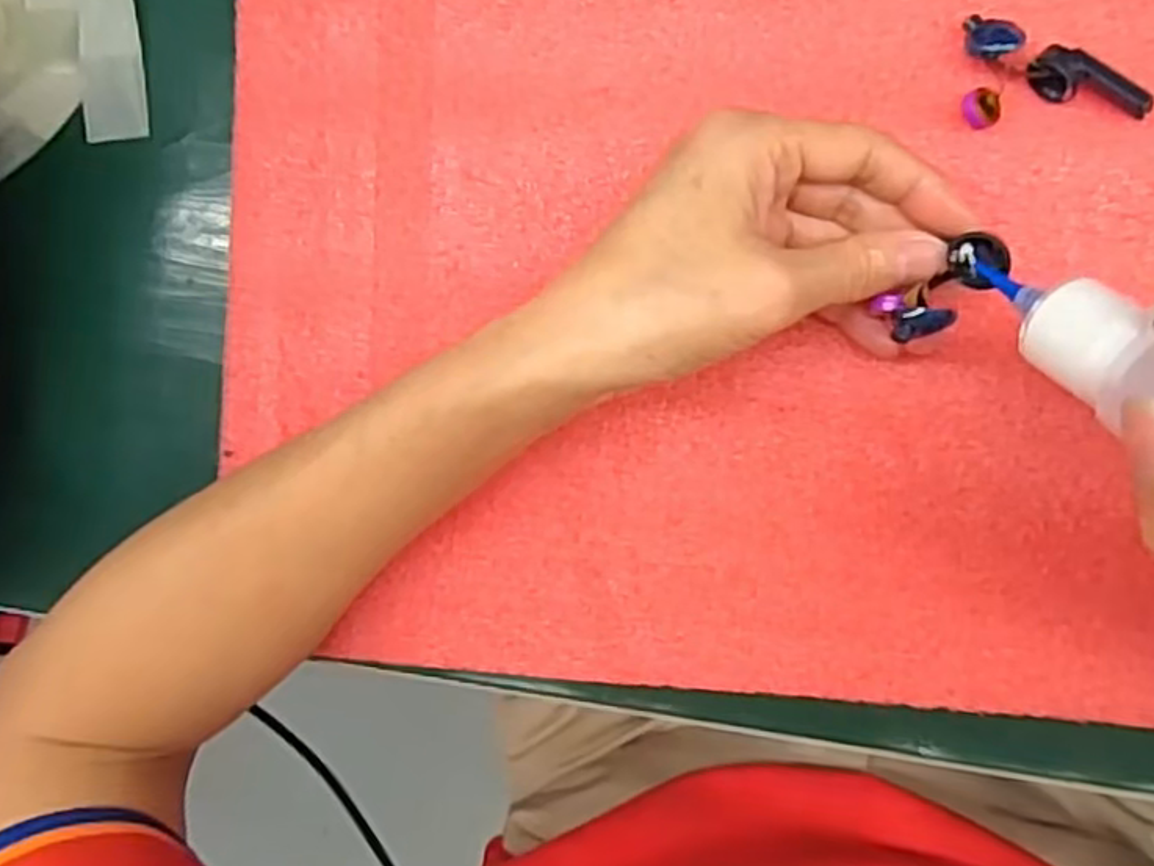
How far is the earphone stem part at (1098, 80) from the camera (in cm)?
27.7
